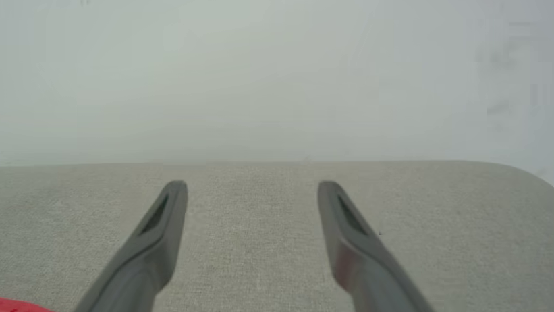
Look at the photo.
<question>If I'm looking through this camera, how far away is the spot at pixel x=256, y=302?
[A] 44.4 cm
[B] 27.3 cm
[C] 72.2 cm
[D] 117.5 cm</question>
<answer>[B]</answer>
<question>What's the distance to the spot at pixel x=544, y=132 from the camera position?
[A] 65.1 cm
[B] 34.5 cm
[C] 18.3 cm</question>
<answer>[A]</answer>
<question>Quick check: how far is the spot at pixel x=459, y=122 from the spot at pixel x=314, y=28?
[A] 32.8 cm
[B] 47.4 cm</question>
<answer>[A]</answer>
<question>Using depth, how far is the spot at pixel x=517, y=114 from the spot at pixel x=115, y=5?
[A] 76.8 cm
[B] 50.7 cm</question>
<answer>[A]</answer>
